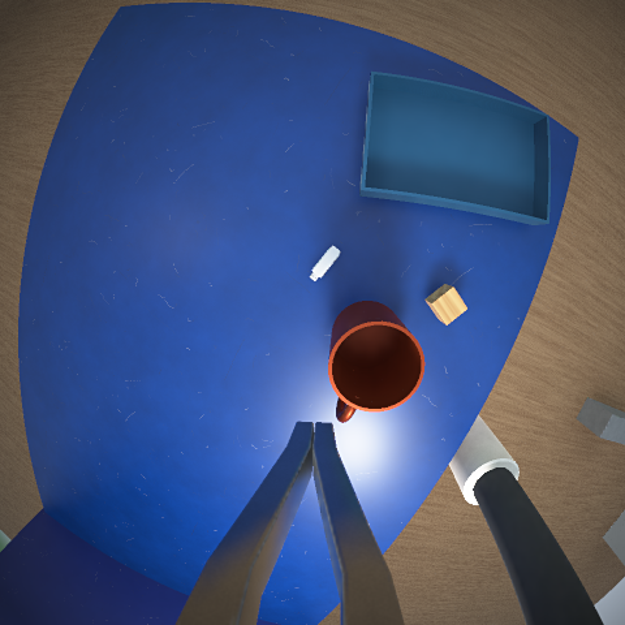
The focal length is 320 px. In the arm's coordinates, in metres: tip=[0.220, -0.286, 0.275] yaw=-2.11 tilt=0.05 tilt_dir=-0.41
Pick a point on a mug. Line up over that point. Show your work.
Mug: pixel (373, 360)
Where the gripper would land: (329, 330)
Error right in the image ≈ 0.050 m
Error up in the image ≈ -0.032 m
Image right, in the arm's axes = (cos(yaw), sin(yaw)) = (cos(-2.11), sin(-2.11)) = (-0.513, -0.858)
Image up, in the arm's axes = (-sin(yaw), cos(yaw)) = (0.858, -0.513)
Move = error right · image right + error up · image up = 0.050 · (-0.513, -0.858) + (-0.032) · (0.858, -0.513) = (-0.053, -0.026) m
Goal = tip + move = (0.220, -0.286) + (-0.053, -0.026) = (0.167, -0.312) m
Distance to move = √((-0.053)² + (-0.026)²) = 0.059 m
Lined up before the move (within 0.02 m)? 0.059 ≥ 0.02, so no
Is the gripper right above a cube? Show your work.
Cube: pixel (445, 304)
Where the gripper would land: (329, 330)
Error right in the image ≈ 0.121 m
Error up in the image ≈ 0.037 m
Image right, in the arm's axes = (cos(yaw), sin(yaw)) = (cos(-2.11), sin(-2.11)) = (-0.513, -0.858)
Image up, in the arm's axes = (-sin(yaw), cos(yaw)) = (0.858, -0.513)
Move = error right · image right + error up · image up = 0.121 · (-0.513, -0.858) + 0.037 · (0.858, -0.513) = (-0.030, -0.123) m
Goal = tip + move = (0.220, -0.286) + (-0.030, -0.123) = (0.190, -0.409) m
Distance to move = √((-0.030)² + (-0.123)²) = 0.127 m
Lined up (within 0.02 m)? 0.127 ≥ 0.02, so no
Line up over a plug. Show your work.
Plug: pixel (324, 263)
Where the gripper would land: (329, 330)
Error right in the image ≈ -0.006 m
Error up in the image ≈ 0.074 m
Image right, in the arm's axes = (cos(yaw), sin(yaw)) = (cos(-2.11), sin(-2.11)) = (-0.513, -0.858)
Image up, in the arm's axes = (-sin(yaw), cos(yaw)) = (0.858, -0.513)
Move = error right · image right + error up · image up = -0.006 · (-0.513, -0.858) + 0.074 · (0.858, -0.513) = (0.067, -0.033) m
Goal = tip + move = (0.220, -0.286) + (0.067, -0.033) = (0.287, -0.319) m
Distance to move = √(0.067² + (-0.033)²) = 0.075 m
Lined up before the move (within 0.02 m)? 0.075 ≥ 0.02, so no
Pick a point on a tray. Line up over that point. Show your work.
Tray: pixel (455, 150)
Where the gripper would land: (329, 330)
Error right in the image ≈ 0.137 m
Error up in the image ≈ 0.209 m
Image right, in the arm's axes = (cos(yaw), sin(yaw)) = (cos(-2.11), sin(-2.11)) = (-0.513, -0.858)
Image up, in the arm's axes = (-sin(yaw), cos(yaw)) = (0.858, -0.513)
Move = error right · image right + error up · image up = 0.137 · (-0.513, -0.858) + 0.209 · (0.858, -0.513) = (0.109, -0.225) m
Goal = tip + move = (0.220, -0.286) + (0.109, -0.225) = (0.329, -0.511) m
Distance to move = √(0.109² + (-0.225)²) = 0.250 m
Lined up before the move (within 0.02 m)? 0.250 ≥ 0.02, so no
